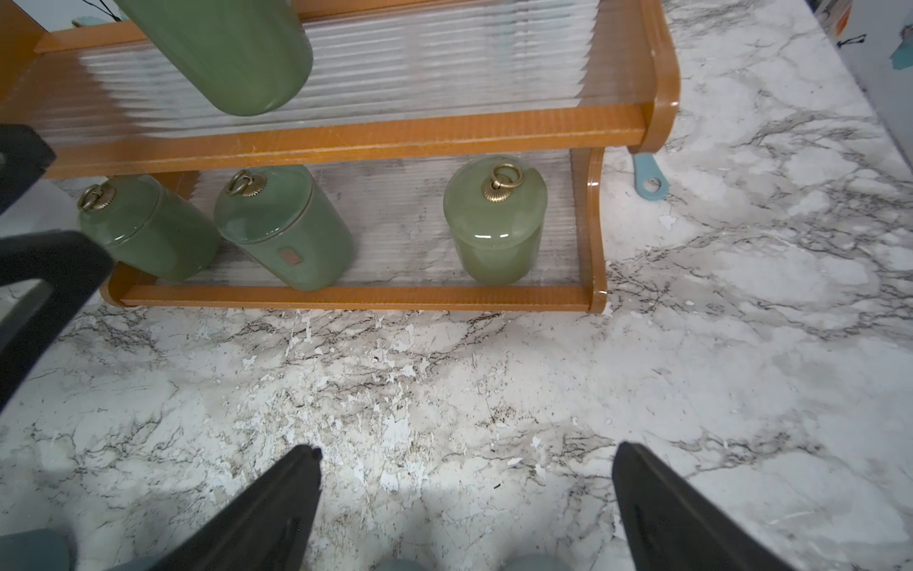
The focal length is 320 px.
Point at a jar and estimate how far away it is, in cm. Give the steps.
Location: (277, 215)
Opposite edges: (259, 262), (317, 185)
Apparent size = sqrt((317 - 259)^2 + (262 - 185)^2) = 96 px
Real size: about 7.4 cm
Depth = focal length * real size / apparent size = 320 * 7.4 / 96 = 24.7 cm
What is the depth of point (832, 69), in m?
0.345
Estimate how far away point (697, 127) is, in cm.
34.2
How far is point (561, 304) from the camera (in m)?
0.268
